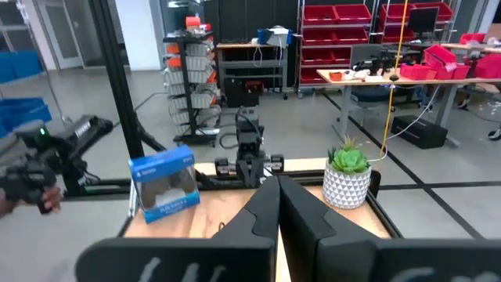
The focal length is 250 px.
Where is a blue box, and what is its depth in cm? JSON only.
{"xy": [162, 171], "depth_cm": 67.9}
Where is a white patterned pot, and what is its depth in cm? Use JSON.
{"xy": [345, 189], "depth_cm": 71.4}
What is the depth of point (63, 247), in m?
1.659
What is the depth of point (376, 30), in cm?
400.5
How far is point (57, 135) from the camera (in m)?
0.748
